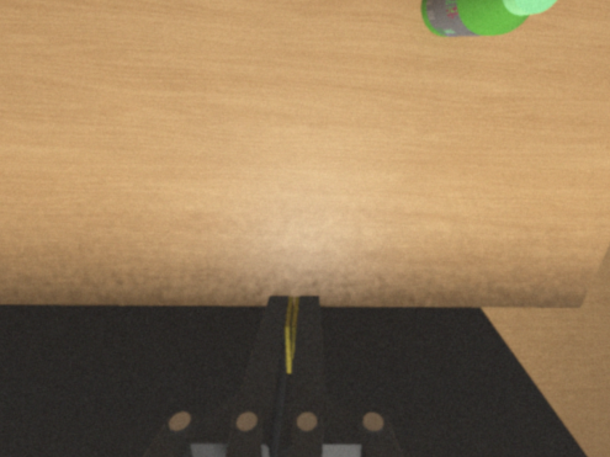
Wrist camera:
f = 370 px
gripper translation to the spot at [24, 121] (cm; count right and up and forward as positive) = (-26.3, 3.0, 23.7)
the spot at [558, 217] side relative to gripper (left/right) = right
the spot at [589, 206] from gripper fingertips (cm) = 43.7
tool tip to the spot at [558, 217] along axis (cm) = 28.5
